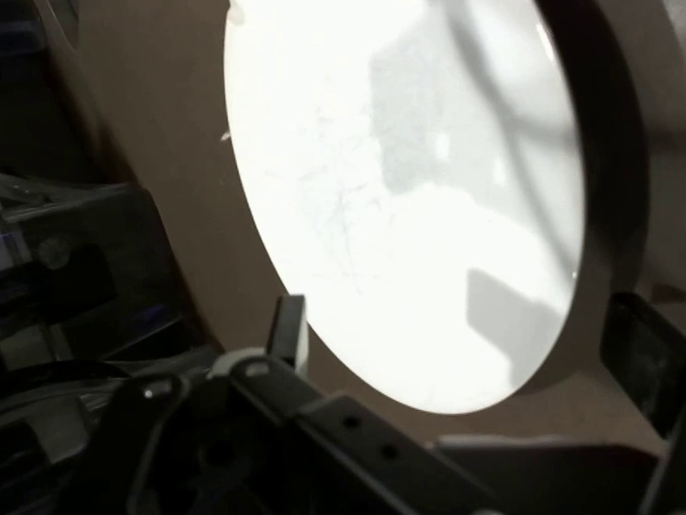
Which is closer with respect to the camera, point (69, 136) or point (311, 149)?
point (311, 149)

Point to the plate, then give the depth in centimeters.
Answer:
(396,239), 23.0 centimeters

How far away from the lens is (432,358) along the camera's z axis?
0.746ft

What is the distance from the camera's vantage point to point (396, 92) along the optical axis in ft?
0.664

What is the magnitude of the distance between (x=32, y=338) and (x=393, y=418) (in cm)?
36.8

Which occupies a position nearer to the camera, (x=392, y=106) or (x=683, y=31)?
(x=683, y=31)

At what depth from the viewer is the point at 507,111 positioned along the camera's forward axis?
16.3 centimetres

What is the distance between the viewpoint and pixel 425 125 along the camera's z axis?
19.6 centimetres

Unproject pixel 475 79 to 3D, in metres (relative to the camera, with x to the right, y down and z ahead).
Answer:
(0.039, -0.053, 0.170)

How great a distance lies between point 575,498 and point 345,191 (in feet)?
0.595

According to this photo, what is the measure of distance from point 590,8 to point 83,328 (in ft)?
1.677

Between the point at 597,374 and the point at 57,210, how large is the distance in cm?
47.4

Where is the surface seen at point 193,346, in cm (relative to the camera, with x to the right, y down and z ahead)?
(-15.6, 9.2, 59.5)

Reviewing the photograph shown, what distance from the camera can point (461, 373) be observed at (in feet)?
0.697

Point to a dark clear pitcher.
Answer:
(94, 270)

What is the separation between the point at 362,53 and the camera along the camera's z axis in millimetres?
210

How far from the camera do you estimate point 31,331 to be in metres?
0.515

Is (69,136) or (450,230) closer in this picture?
(450,230)

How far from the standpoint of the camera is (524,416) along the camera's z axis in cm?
22.8
